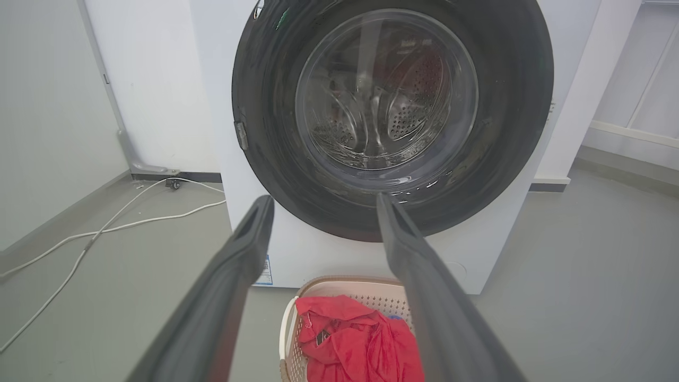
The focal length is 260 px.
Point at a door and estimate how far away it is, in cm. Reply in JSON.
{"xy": [520, 106], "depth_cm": 38.9}
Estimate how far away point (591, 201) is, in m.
1.09
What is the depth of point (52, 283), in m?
0.69
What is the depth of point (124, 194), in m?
1.09
